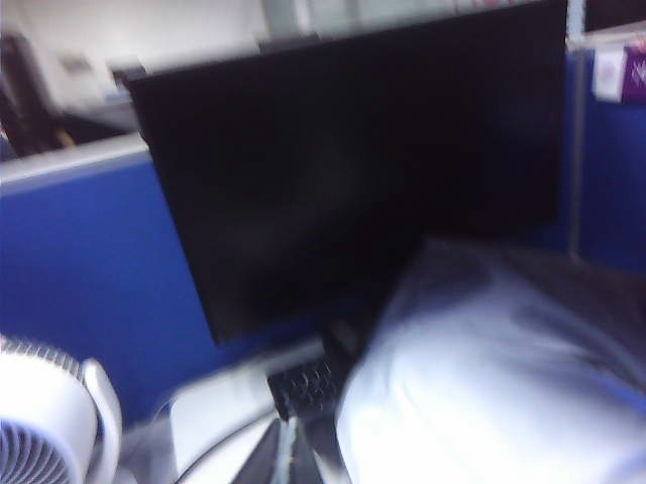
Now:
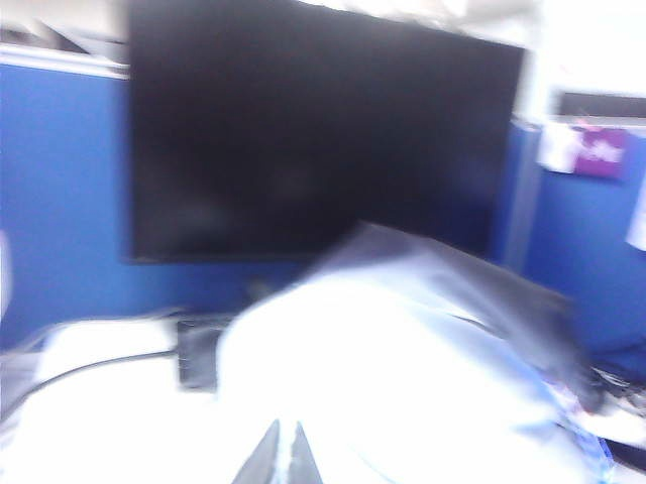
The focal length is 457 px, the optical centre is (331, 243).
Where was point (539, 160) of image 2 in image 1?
[595, 93]
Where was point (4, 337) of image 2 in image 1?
[128, 412]
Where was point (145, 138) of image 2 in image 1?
[207, 233]
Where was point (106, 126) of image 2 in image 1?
[160, 211]
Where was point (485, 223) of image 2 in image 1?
[552, 196]
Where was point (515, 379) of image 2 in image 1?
[629, 412]
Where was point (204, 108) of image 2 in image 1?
[252, 187]
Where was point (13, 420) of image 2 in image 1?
out of view
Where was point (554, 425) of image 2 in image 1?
out of view
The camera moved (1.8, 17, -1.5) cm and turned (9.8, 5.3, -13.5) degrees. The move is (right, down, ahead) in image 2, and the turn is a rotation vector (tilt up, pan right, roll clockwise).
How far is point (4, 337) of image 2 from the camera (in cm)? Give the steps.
Match in image 1: (128, 412)
Lens distortion: small
Corrected for the turn = (128, 412) rotated by (-9.8, -5.3, 13.5) degrees = (8, 453)
Disparity in y = 453 − 337 = 116 px
Pixels from centre = 453 − 243 = 210 px
Depth = (focal length × move down − pixels from centre × move ahead) ÷ disparity = (457 × 17 − 210 × (-1.5)) ÷ 116 = (7769 − (-315)) ÷ 116 = 8084 ÷ 116 = 69.7 cm
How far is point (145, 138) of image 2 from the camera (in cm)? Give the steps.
Match in image 1: (207, 233)
Lens distortion: small
Corrected for the turn = (207, 233) rotated by (-9.8, -5.3, 13.5) degrees = (156, 277)
Disparity in y = 277 − 138 = 139 px
Pixels from centre = 277 − 243 = 34 px
Depth = (focal length × move down − pixels from centre × move ahead) ÷ disparity = (457 × 17 − 34 × (-1.5)) ÷ 139 = (7769 − (-51)) ÷ 139 = 7820 ÷ 139 = 56.3 cm
